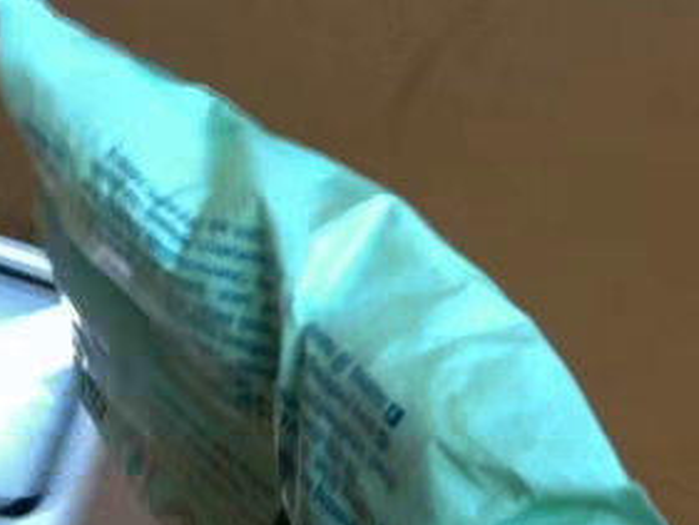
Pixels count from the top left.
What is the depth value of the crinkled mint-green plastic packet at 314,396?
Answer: It's 3.0 in away.
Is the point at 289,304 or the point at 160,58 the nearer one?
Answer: the point at 289,304
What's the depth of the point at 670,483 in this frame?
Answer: It's 18.8 in away.
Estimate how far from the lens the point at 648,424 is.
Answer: Somewhere near 17.2 in.
